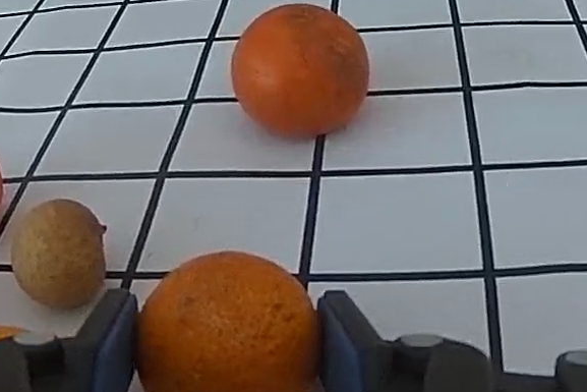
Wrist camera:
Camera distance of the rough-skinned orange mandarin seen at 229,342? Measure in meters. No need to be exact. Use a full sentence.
The depth of the rough-skinned orange mandarin seen at 229,342 is 0.12 m.
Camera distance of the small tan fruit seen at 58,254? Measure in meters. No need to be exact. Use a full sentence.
The depth of the small tan fruit seen at 58,254 is 0.18 m.
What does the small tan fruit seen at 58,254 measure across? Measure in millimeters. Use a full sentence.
The small tan fruit seen at 58,254 is approximately 24 mm in width.
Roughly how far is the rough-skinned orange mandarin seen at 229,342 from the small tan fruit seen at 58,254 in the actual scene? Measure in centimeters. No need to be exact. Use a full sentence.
Measured in 3D, the distance from the rough-skinned orange mandarin seen at 229,342 to the small tan fruit seen at 58,254 is 7 cm.
